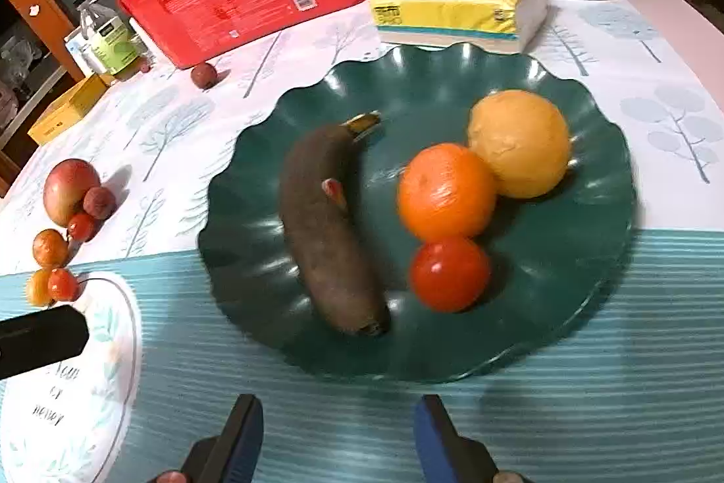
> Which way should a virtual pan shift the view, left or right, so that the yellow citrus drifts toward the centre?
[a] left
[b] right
b
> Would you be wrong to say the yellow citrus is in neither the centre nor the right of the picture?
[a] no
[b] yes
b
